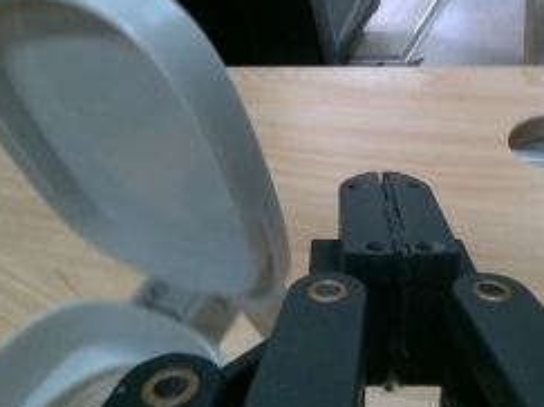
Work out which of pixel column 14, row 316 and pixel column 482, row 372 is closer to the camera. Pixel column 482, row 372.
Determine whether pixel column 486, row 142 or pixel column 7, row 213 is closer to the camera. Pixel column 486, row 142.
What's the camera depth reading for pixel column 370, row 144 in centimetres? 32.2 cm.
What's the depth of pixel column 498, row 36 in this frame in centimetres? 167.7 cm.
